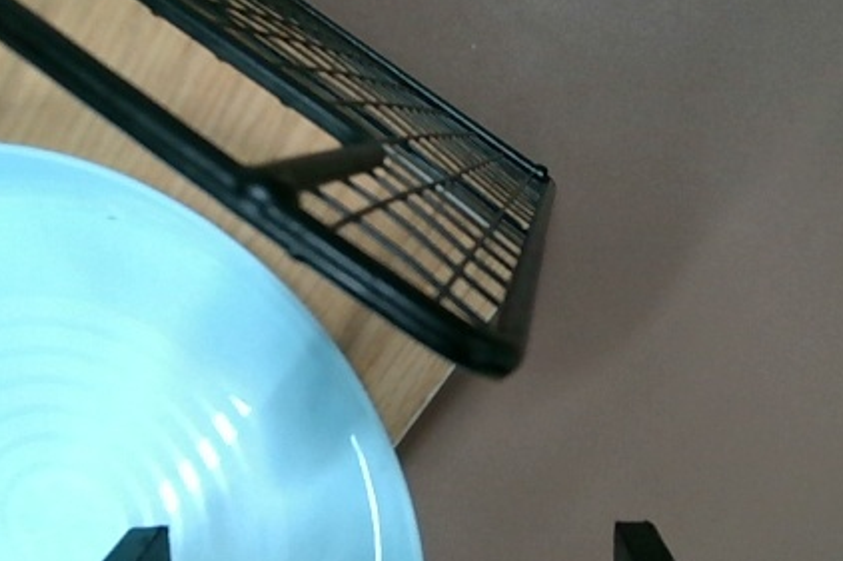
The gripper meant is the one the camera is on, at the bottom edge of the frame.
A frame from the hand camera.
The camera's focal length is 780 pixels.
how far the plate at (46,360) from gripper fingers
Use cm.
about 8.8 cm
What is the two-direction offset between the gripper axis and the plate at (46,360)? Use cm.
left 7.9 cm, then up 3.5 cm
